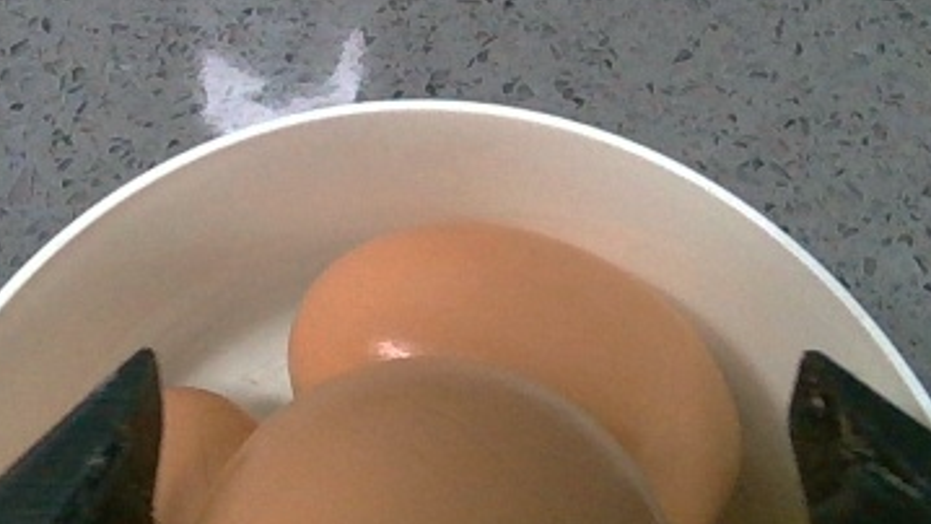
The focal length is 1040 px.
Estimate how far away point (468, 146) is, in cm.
12.5
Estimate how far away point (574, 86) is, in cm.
17.8
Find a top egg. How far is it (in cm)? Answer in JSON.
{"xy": [519, 302], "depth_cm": 12.0}
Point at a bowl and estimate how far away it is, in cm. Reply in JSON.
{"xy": [193, 265], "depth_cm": 12.5}
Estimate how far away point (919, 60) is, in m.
0.182
